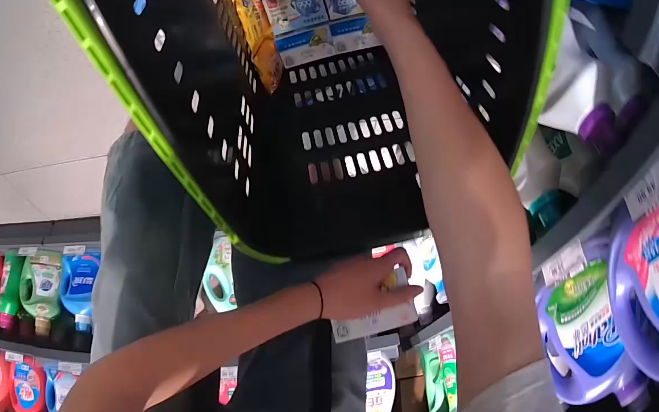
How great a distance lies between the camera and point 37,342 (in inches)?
37.65

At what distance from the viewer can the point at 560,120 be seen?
39.1 centimetres

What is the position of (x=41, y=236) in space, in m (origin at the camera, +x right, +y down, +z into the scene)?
(-1.104, 0.142, 1.022)

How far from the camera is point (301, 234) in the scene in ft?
1.62

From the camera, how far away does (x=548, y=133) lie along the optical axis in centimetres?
60.8

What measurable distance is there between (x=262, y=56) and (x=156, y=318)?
427mm

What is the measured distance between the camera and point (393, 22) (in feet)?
0.94

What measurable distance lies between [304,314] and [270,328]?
3.6 centimetres

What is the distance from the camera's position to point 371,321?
380mm

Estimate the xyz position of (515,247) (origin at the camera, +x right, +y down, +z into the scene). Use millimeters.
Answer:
(142, 33, 236)

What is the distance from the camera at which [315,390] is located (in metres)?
0.40

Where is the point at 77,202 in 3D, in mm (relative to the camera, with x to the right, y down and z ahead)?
(-790, 2, 901)

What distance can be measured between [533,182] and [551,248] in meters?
0.13

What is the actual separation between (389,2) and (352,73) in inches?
12.51

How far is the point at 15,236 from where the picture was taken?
101.7 centimetres

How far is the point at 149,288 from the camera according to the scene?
31.9cm

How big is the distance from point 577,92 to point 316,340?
47.0cm
